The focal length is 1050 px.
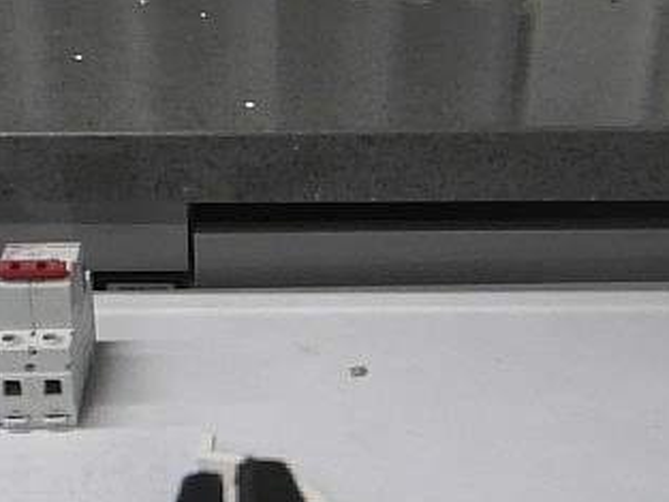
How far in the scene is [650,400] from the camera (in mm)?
495

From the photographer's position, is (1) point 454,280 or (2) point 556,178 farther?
(1) point 454,280

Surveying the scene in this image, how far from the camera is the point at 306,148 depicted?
537mm

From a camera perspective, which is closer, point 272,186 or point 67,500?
point 67,500

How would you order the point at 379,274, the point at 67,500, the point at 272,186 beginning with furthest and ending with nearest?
the point at 379,274 → the point at 272,186 → the point at 67,500

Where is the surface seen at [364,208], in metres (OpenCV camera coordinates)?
(0.016, -0.023, 0.583)

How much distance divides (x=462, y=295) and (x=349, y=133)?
0.375ft

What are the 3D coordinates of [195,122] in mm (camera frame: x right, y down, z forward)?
(-72, -67, 545)

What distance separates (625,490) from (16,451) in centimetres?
25.2

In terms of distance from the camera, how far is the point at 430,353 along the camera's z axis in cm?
52.7

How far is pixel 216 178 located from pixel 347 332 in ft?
0.342

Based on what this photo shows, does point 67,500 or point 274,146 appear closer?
point 67,500

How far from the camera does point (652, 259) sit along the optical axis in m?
0.596

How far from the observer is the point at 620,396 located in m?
0.498

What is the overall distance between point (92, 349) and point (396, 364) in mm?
149

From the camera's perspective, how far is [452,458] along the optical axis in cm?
44.9

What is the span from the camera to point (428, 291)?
587mm

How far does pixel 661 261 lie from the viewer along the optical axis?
1.960ft

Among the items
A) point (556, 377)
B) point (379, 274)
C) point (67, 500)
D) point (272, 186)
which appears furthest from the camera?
point (379, 274)

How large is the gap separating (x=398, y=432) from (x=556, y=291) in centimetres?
16.7

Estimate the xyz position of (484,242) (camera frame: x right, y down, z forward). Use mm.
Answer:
(81, -5, 585)

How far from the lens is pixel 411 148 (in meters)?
0.539

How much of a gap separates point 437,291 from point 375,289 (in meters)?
0.034
